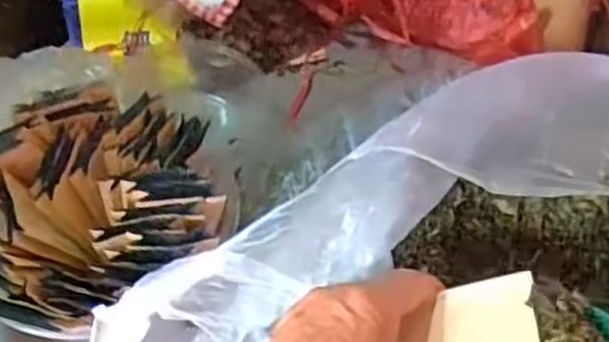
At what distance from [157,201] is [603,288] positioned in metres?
0.267

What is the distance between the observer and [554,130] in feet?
1.471

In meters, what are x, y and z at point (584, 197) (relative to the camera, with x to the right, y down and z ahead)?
(0.170, 0.016, 0.469)

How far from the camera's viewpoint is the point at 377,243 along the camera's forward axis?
1.377 ft

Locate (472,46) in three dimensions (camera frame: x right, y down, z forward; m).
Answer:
(0.141, -0.105, 0.654)

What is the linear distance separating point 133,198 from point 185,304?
0.270ft

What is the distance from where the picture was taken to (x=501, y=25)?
64.8 cm

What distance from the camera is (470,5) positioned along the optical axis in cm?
64.0

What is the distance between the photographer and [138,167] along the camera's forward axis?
0.441 m

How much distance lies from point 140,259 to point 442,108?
0.617 ft

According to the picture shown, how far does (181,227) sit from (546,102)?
222mm

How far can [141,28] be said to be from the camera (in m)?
0.669

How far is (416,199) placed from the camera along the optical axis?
0.441 metres

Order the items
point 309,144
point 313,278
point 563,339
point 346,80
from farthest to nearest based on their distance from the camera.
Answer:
point 346,80
point 309,144
point 313,278
point 563,339

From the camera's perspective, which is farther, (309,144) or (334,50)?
(334,50)

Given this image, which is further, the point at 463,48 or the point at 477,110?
the point at 463,48

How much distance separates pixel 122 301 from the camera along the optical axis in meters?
0.390

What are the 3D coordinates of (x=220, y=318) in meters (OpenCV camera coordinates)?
(-0.044, 0.078, 0.399)

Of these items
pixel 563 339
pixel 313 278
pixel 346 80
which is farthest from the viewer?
pixel 346 80

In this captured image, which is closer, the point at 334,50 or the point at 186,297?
the point at 186,297

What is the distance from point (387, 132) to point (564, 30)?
1.089ft

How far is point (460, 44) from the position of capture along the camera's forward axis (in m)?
0.654

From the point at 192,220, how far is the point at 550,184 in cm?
20.7
